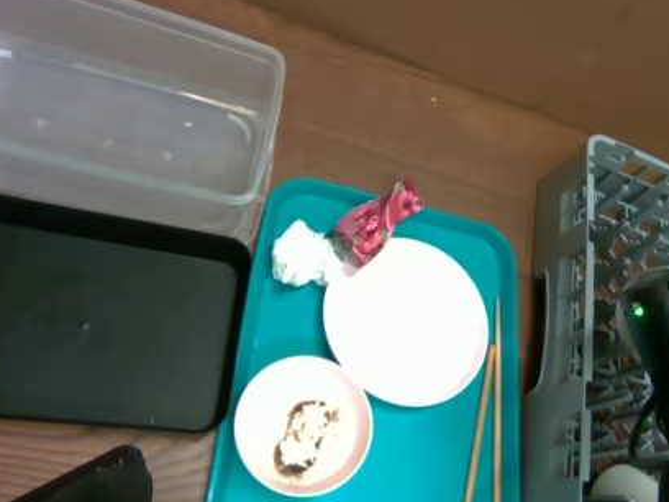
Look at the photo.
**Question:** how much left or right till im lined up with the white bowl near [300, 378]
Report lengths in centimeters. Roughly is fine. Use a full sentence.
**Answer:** Lining my fingers up with the white bowl near [300, 378] takes a sideways move of 10 cm left.

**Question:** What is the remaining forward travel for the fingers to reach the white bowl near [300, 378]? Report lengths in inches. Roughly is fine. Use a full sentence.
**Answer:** The gripper's remaining advance to be level with the white bowl near [300, 378] is 13 in.

